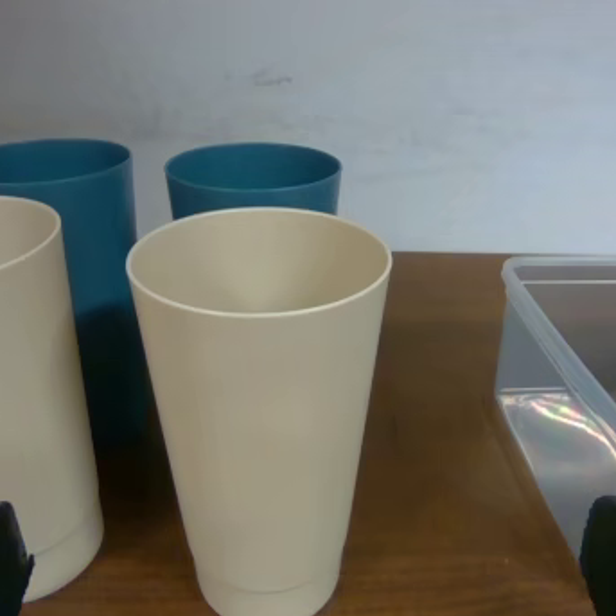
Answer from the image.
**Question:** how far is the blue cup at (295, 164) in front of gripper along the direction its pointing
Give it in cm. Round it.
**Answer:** 27 centimetres or so.

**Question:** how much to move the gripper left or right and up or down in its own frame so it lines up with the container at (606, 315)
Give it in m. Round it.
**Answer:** Shift 0.20 metres to the right and 0.09 metres down.

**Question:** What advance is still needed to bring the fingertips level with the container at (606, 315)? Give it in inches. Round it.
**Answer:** Looks like 11 inches.

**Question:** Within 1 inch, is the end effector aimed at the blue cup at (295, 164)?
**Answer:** yes

